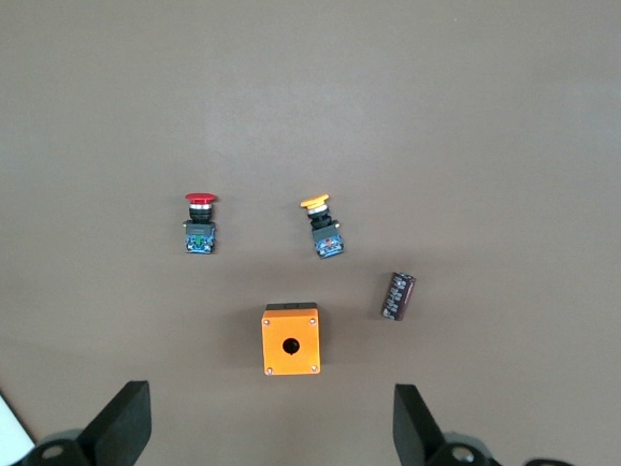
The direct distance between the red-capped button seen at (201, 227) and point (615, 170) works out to 0.56 m.
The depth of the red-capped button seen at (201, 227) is 0.54 m.
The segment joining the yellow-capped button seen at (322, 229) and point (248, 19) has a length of 0.29 m.
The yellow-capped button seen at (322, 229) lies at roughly 0.54 m from the camera.
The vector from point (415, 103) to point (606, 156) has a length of 0.27 m.
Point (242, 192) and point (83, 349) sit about 0.33 m from each other.
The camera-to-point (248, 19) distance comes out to 0.54 m.
